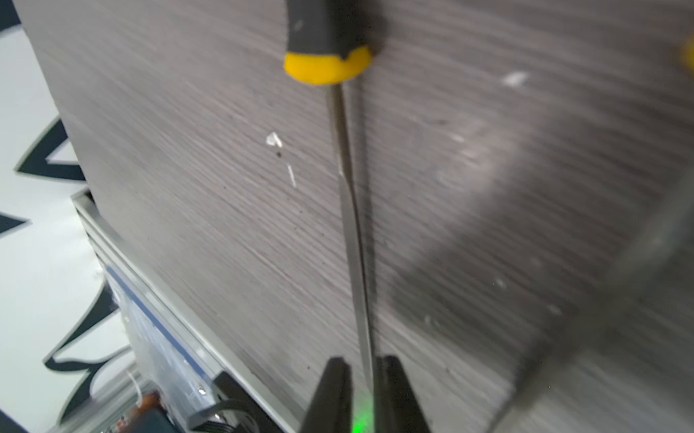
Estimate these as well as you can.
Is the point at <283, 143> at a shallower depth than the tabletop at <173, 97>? Yes
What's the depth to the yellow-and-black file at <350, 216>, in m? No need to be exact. Estimated at 0.09 meters.
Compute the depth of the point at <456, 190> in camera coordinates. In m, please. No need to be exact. 0.07 meters from the camera.
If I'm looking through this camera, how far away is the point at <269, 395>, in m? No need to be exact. It's 0.21 meters away.
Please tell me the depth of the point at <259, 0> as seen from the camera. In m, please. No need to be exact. Around 0.08 meters.
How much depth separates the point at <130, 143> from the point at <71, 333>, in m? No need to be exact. Around 0.24 meters, I think.
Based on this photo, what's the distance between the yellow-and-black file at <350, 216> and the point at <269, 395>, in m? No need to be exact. Around 0.16 meters, point to point.
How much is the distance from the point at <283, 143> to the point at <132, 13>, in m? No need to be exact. 0.08 meters or so.
